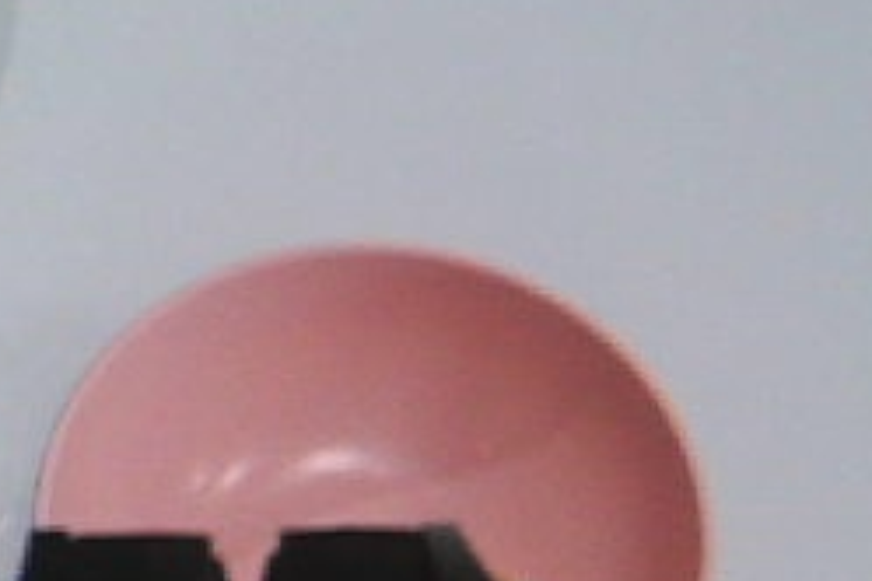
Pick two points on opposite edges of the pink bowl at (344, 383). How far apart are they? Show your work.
Physical span ≈ 12.9 cm
Edges: (92, 370), (701, 534)
Apparent span = √((701 - 92)² + (534 - 370)²) = 631 px
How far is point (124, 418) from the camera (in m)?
0.37
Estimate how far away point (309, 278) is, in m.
0.39
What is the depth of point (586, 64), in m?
0.51
